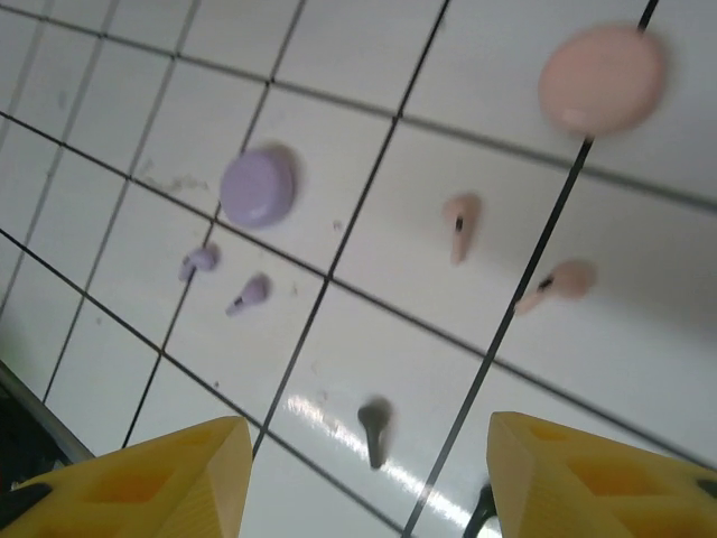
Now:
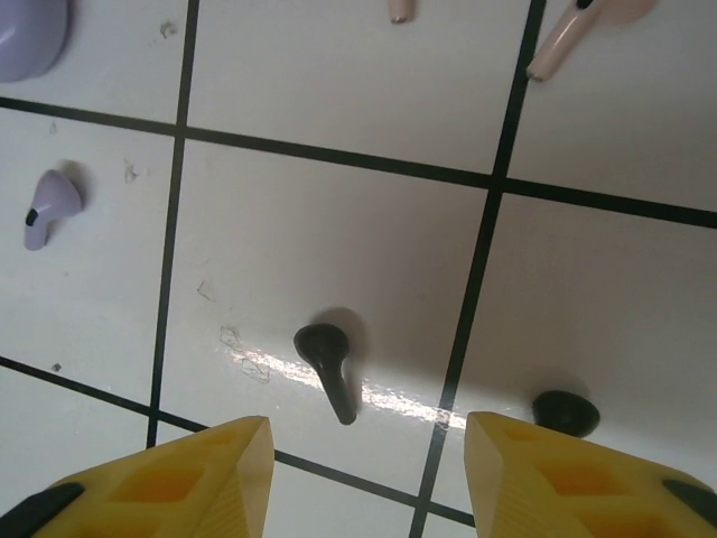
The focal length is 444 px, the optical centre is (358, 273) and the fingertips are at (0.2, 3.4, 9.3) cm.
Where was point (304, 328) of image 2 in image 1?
[364, 406]
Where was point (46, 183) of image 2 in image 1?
[249, 283]
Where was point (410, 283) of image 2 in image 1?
[429, 399]
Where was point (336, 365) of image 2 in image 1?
[377, 432]
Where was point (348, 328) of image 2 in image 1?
[389, 414]
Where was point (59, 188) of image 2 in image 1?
[254, 288]
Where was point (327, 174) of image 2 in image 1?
[399, 326]
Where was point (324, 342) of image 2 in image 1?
[373, 417]
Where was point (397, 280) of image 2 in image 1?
[422, 395]
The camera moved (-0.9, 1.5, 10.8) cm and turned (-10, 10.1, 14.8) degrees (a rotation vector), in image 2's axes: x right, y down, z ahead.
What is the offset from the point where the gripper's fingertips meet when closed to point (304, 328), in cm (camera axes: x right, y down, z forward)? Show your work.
Match in image 1: (364, 406)
Lens distortion: small
With the camera's turn undone = (364, 406) rotated by (10, -10.1, -14.8) degrees = (310, 330)
Shift in x = 310 − 304 = 6 px, too small to triangulate
Estimated depth ≈ 13.6 cm
Right of the camera = (x − centre x) × depth / focal length = (304 − 358) × 13.6 / 444 = -1.7 cm
Down from the camera = (y − centre y) × depth / focal length = (328 − 273) × 13.6 / 444 = 1.7 cm
From the fingertips = (right, down, depth) − fingertips = (-1.7, 1.7, 13.6) − (0.2, 3.4, 9.3) = (-1.9, -1.7, 4.3) cm
Between the fingers? no
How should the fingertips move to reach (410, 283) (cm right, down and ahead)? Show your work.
Match in image 1: (429, 399)
Lens distortion: small
With the camera's turn undone = (429, 399) rotated by (10, -10.1, -14.8) degrees = (368, 306)
Shift in x = 368 − 410 = -42 px
Pixels from centre = 368 − 358 = 10 px
Depth = (focal length × move right − pixels from centre × move ahead) / shift = (444 × (-0.9) − 10 × 10.8) / (-42) = (-399.6 − 108) / (-42) = -507.6 / (-42) = 12.1 cm
Right of the camera = (x − centre x) × depth / focal length = (410 − 358) × 12.1 / 444 = 1.4 cm
Down from the camera = (y − centre y) × depth / focal length = (283 − 273) × 12.1 / 444 = 0.3 cm
From the fingertips = (right, down, depth) − fingertips = (1.4, 0.3, 12.1) − (0.2, 3.4, 9.3) = (1.2, -3.1, 2.8) cm
Between the fingers? no
